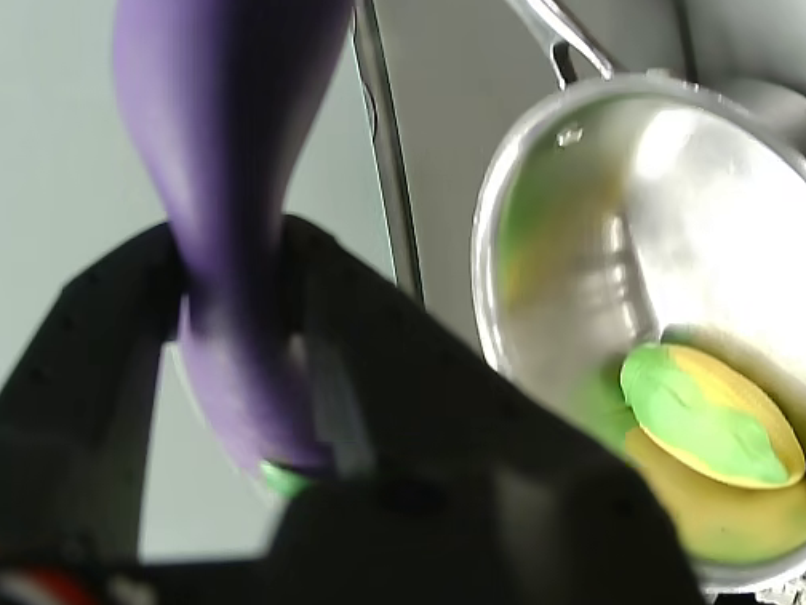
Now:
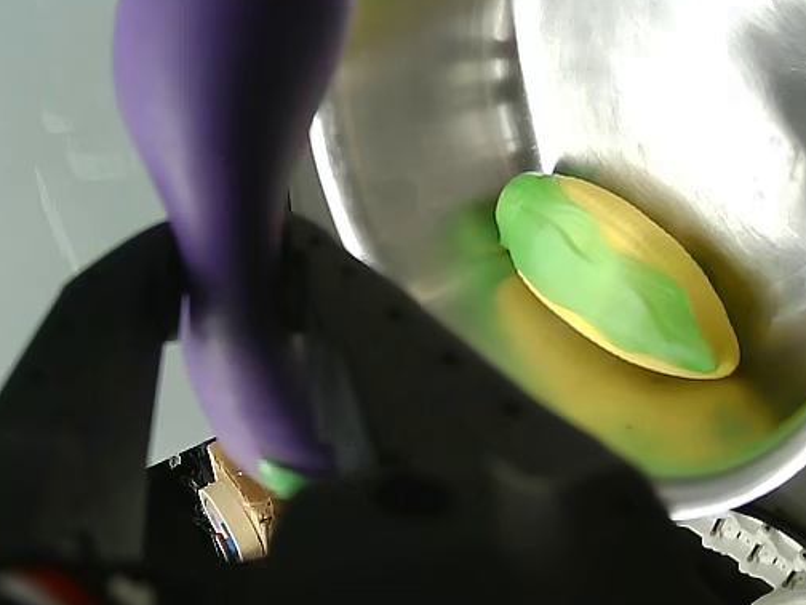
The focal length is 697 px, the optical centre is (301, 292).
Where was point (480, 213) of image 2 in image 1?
[608, 380]
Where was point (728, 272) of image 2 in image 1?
[796, 406]
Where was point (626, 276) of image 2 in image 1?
[719, 417]
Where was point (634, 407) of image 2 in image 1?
[729, 515]
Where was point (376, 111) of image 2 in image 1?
[530, 310]
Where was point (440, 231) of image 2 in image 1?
[580, 398]
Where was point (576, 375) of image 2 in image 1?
[686, 497]
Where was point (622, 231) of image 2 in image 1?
[716, 384]
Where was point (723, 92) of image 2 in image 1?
[786, 265]
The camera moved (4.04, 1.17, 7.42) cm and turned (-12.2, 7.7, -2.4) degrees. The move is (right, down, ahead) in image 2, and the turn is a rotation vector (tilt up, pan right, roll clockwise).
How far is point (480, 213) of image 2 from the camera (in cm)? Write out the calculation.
In image 1: (608, 380)
Lens distortion: too large to triangulate
Depth by eye ~ 28.0 cm
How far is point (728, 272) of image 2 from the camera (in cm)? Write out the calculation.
In image 1: (796, 406)
Lens distortion: too large to triangulate
Depth by eye ~ 21.6 cm
